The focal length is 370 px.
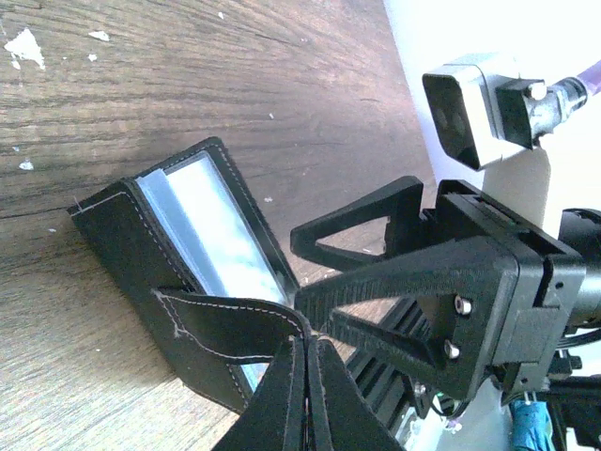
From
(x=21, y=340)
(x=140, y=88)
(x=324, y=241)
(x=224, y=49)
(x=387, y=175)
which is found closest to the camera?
(x=21, y=340)

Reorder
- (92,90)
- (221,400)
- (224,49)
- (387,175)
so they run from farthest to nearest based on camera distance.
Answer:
(387,175), (224,49), (92,90), (221,400)

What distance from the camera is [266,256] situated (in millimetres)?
202

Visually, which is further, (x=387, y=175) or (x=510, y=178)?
(x=387, y=175)

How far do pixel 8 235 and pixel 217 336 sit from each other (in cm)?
10.0

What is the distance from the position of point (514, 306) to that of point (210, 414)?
0.171m

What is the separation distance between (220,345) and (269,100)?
0.239 metres

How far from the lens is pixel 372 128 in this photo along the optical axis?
48.5 centimetres

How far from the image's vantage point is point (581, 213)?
18.0cm

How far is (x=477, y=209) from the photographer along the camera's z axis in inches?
6.50

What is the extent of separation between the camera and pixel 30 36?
0.175m

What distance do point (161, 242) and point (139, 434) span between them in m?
0.104

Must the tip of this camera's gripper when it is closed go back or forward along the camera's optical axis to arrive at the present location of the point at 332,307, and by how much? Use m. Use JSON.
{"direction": "forward", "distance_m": 0.048}

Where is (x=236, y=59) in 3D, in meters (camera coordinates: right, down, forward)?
(-0.055, -0.135, 0.293)

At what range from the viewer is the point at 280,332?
0.353 ft

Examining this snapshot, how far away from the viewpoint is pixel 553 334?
0.135m

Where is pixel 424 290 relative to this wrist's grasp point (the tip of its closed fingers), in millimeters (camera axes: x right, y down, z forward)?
(42, -13, 36)

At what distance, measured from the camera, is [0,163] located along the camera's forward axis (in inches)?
6.09

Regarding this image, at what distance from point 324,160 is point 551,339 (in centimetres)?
26.9

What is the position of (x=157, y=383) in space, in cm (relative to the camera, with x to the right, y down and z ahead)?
(-7.6, 8.0, 18.9)

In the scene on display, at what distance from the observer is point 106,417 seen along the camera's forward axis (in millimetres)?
166

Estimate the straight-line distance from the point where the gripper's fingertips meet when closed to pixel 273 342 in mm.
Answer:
19

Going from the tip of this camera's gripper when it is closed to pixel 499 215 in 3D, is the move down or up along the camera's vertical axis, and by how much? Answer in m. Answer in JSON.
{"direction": "up", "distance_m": 0.040}

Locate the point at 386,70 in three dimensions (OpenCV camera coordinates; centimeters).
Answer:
(13.1, -25.1, 58.3)

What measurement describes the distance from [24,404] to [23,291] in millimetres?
44

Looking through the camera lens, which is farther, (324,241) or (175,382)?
(324,241)

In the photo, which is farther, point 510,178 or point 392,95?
point 392,95
